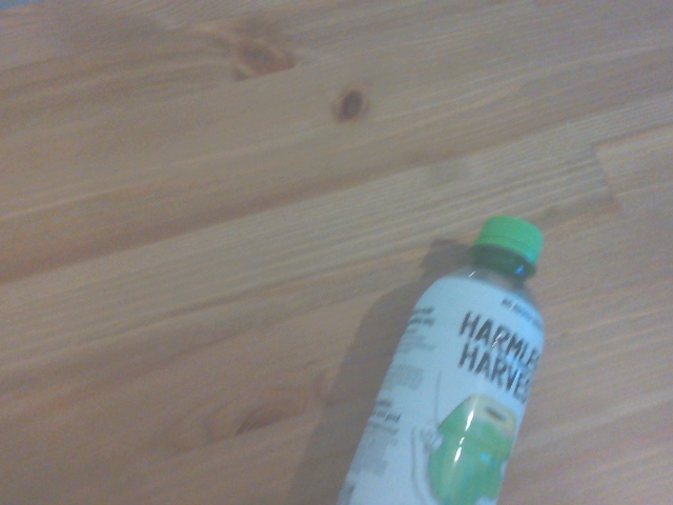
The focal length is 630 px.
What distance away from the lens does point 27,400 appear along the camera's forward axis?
0.306 m

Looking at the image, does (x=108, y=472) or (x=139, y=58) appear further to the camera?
(x=139, y=58)

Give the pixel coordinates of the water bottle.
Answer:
(457, 399)

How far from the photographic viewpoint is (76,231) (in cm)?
33.3

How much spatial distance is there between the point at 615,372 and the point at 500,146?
0.435 ft

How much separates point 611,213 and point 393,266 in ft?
0.396

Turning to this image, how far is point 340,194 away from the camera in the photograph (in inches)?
13.47

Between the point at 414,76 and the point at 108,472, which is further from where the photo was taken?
the point at 414,76

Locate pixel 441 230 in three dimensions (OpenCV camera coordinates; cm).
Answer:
(5.7, -1.5, 33.7)

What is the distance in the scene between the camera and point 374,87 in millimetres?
363

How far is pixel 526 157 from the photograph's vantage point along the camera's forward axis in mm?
352

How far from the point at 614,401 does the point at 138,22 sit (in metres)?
0.331

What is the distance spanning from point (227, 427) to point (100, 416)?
61 millimetres

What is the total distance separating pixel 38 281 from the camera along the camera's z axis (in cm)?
32.4

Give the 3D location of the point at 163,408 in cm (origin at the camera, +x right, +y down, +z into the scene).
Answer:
(-8.1, 7.1, 30.6)

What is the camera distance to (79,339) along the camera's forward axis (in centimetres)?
31.6

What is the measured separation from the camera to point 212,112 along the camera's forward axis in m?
0.356

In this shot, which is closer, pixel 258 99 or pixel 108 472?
pixel 108 472
